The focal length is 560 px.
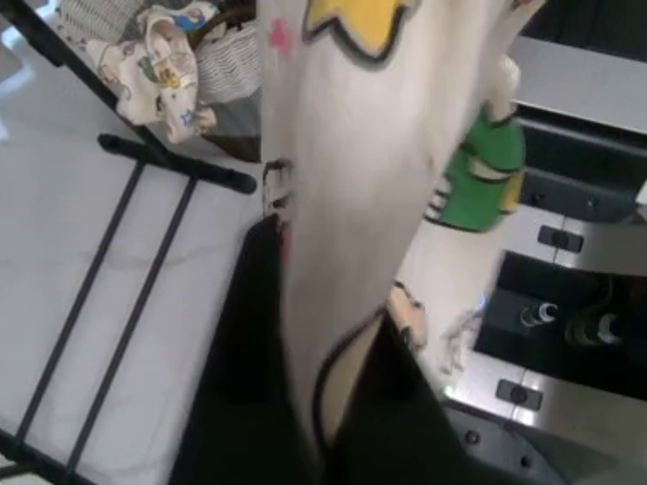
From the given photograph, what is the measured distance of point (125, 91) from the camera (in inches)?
31.11

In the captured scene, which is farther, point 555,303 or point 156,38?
point 156,38

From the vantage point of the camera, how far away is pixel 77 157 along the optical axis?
50.50 inches

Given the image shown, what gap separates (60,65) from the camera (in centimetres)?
80.9

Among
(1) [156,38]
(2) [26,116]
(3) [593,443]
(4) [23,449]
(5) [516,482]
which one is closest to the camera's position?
(3) [593,443]

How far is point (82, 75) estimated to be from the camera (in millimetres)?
847

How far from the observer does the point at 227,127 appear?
979 millimetres

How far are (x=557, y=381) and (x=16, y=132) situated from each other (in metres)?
1.40

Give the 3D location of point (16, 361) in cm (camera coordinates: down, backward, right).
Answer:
(27.1, -116.5, -69.6)

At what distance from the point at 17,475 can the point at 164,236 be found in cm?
56.5

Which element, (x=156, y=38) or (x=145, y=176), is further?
(x=145, y=176)

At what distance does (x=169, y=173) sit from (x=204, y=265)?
237 millimetres

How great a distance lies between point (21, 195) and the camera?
1.27 metres

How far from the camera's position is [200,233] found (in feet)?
3.90

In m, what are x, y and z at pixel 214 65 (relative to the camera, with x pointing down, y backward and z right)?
(-0.260, -0.800, -0.161)

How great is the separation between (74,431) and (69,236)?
1.444 feet

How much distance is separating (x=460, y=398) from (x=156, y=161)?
40.67 inches

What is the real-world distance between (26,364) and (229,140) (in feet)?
2.23

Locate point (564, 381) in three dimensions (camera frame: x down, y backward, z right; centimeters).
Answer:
(7.8, -32.6, 13.2)

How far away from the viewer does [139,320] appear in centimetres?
115.4

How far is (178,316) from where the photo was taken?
3.763ft

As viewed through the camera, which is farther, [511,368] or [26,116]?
[26,116]

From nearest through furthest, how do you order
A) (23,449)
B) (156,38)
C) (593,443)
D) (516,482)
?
1. (593,443)
2. (516,482)
3. (156,38)
4. (23,449)
